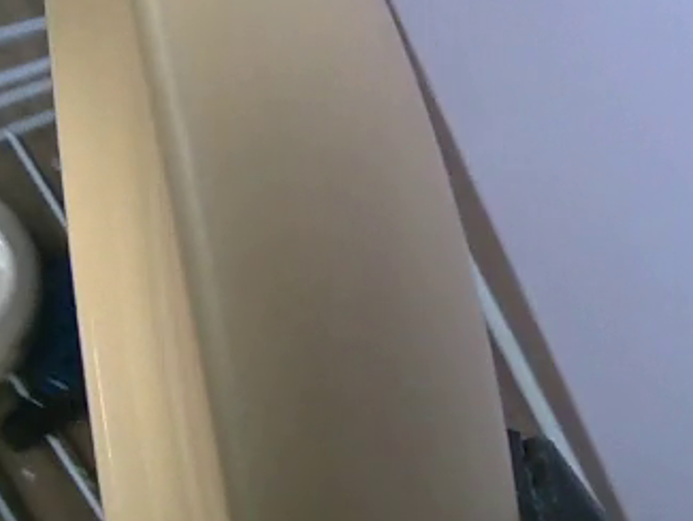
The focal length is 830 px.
What's the depth to the spot at (621, 80) (inches)? Roughly is fine. Just the number. Answer: 23
What's the distance to the spot at (158, 455) from the camera position (inches)? Roughly is fine. Just the number. Answer: 8
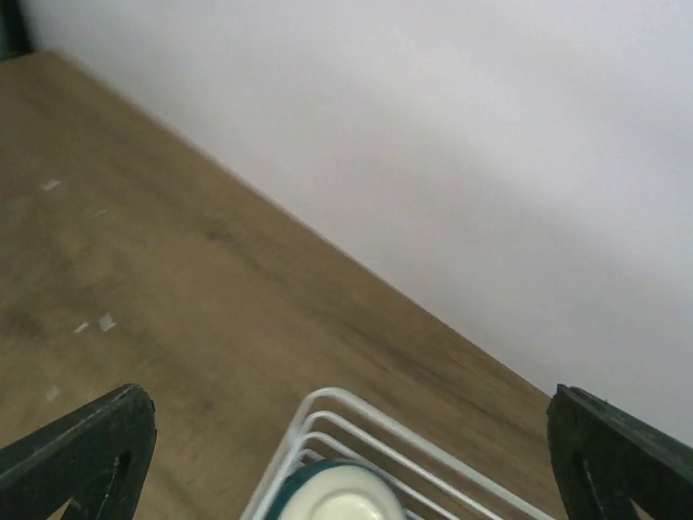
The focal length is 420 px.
What's the depth to the spot at (164, 135) (inches)? Roughly is fine. Just the number. Answer: 22
What's the distance to the spot at (288, 350) from the camera position (inches)? Roughly is fine. Just the number. Answer: 17
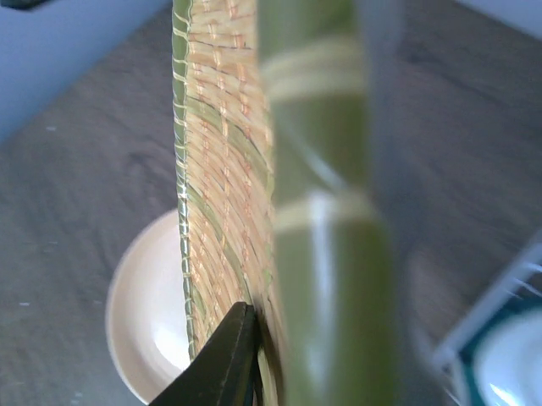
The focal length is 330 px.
What's the depth to the spot at (456, 63) (inches)? Roughly is fine. Just the number. Answer: 14
What's the distance to the spot at (402, 94) from the camera position (inches)? Roughly is fine. Just the number. Answer: 14
